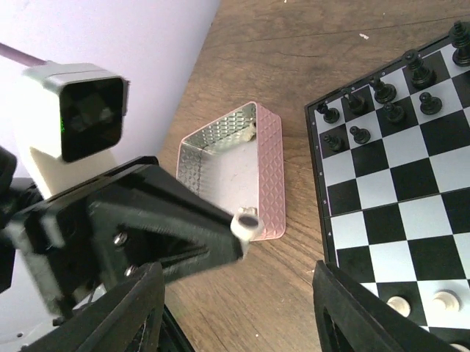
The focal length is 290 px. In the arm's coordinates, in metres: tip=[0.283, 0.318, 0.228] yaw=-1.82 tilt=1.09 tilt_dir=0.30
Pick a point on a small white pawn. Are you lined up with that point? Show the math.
Small white pawn: pixel (397, 302)
Where the gripper would land, going straight down: (416, 294)
Gap right in the image ≈ -0.013 m
Gap up in the image ≈ -0.005 m
Image right, in the arm's axes = (cos(yaw), sin(yaw)) = (cos(-1.82), sin(-1.82)) = (-0.247, -0.969)
Image up, in the arm's axes = (-sin(yaw), cos(yaw)) = (0.969, -0.247)
Move = gap right × image right + gap up × image up = -0.013 × (-0.247, -0.969) + (-0.005) × (0.969, -0.247) = (-0.002, 0.014) m
Goal = tip + move = (0.283, 0.318) + (-0.002, 0.014) = (0.281, 0.332) m
Distance to move = √((-0.002)² + 0.014²) = 0.014 m
Lined up (within 0.02 m)? 0.014 < 0.02, so yes
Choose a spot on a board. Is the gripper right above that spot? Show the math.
Board: pixel (393, 192)
Where the gripper would land, going straight down: (416, 294)
Gap right in the image ≈ 0.002 m
Gap up in the image ≈ 0.083 m
Image right, in the arm's axes = (cos(yaw), sin(yaw)) = (cos(-1.82), sin(-1.82)) = (-0.247, -0.969)
Image up, in the arm's axes = (-sin(yaw), cos(yaw)) = (0.969, -0.247)
Move = gap right × image right + gap up × image up = 0.002 × (-0.247, -0.969) + 0.083 × (0.969, -0.247) = (0.080, -0.022) m
Goal = tip + move = (0.283, 0.318) + (0.080, -0.022) = (0.363, 0.296) m
Distance to move = √(0.080² + (-0.022)²) = 0.083 m
Lined up (within 0.02 m)? 0.083 ≥ 0.02, so no
